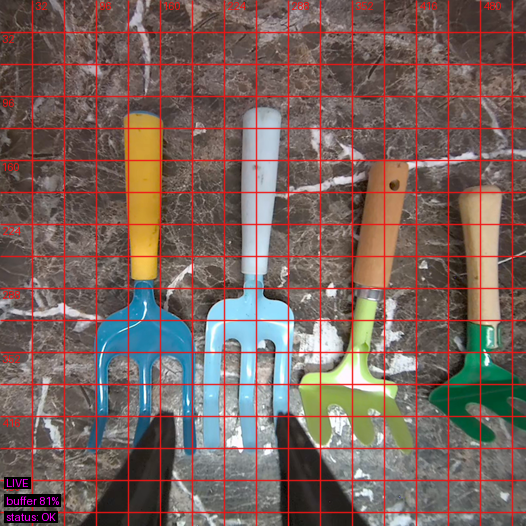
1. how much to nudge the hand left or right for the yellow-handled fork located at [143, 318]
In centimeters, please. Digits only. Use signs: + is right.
-5.6
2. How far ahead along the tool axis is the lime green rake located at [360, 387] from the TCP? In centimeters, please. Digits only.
9.4
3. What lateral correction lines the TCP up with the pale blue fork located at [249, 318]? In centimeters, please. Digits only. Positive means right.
+1.7
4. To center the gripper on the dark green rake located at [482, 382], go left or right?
right
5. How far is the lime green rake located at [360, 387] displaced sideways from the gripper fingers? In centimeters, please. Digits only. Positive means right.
+10.1
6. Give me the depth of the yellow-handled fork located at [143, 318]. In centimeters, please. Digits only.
20.5
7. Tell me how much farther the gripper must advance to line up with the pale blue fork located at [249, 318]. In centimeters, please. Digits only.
10.6
